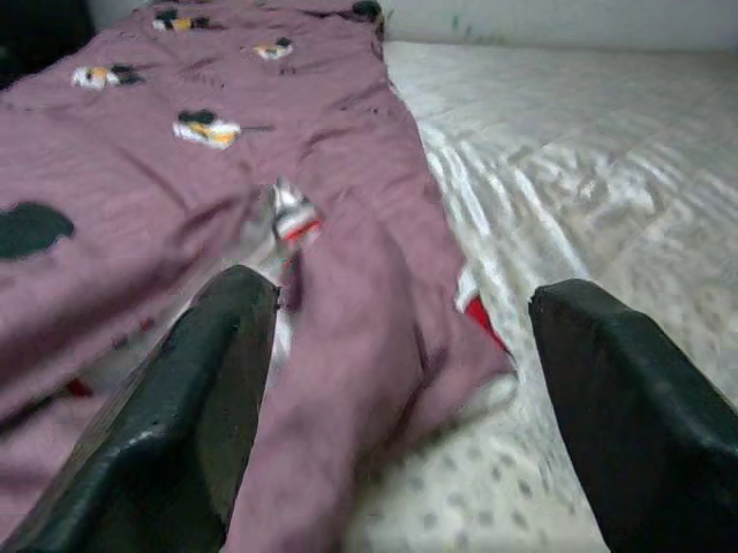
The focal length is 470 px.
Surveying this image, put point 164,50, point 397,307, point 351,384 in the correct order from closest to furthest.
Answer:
point 351,384 → point 397,307 → point 164,50

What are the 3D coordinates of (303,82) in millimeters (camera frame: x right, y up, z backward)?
(-112, 325, -792)

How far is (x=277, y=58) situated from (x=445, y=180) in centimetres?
53.2

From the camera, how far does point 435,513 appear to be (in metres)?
0.243

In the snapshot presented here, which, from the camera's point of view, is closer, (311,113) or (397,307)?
(397,307)

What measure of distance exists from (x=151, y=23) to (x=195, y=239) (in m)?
1.026

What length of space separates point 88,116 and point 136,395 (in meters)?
0.699

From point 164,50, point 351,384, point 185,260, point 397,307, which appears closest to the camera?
point 351,384

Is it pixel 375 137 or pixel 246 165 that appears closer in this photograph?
pixel 246 165

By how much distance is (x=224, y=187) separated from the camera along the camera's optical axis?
474 millimetres

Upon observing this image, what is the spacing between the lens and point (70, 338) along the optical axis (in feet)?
0.804

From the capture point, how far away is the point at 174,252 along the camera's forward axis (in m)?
0.281

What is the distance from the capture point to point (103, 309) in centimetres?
25.4

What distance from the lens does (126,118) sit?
0.623 metres

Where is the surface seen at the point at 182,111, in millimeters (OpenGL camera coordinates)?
(-264, 230, -657)

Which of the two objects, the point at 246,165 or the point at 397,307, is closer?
the point at 397,307

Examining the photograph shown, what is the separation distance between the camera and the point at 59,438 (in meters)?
0.228

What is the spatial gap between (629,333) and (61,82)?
0.930 metres

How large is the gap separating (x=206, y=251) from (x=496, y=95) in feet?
2.478

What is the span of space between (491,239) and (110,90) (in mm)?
641

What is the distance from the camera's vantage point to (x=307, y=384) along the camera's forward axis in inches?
7.86

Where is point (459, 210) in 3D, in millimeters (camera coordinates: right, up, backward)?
(97, 69, -508)

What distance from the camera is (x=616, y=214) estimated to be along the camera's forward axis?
0.518 metres
